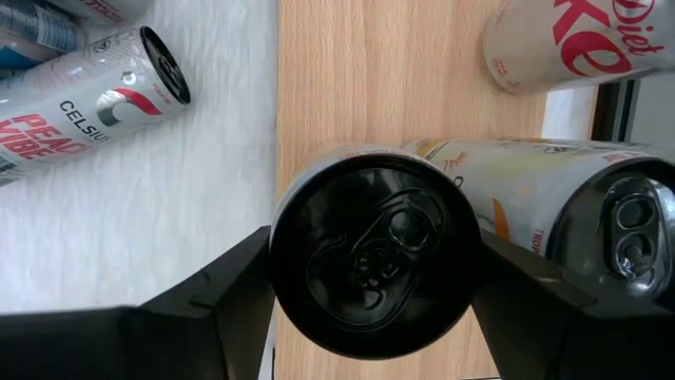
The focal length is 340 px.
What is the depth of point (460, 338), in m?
0.279
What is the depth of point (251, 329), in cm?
7.9
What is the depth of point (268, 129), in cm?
27.8
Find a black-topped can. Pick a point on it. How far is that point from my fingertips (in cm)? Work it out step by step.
Where the fingertips would meet: pixel (369, 248), depth ~ 10.9 cm
Black-topped can: pixel (374, 254), depth ~ 9.2 cm
Forward = object depth - fingertip depth = 9.2 - 10.9 = -1.7 cm
Right of the fingertips ~ 0.0 cm
Down from the fingertips ~ -0.1 cm
Total distance = sqrt(forward**2 + right**2 + down**2) = sqrt((-1.7)**2 + 0.0**2 + (-0.1)**2) = 1.7 cm
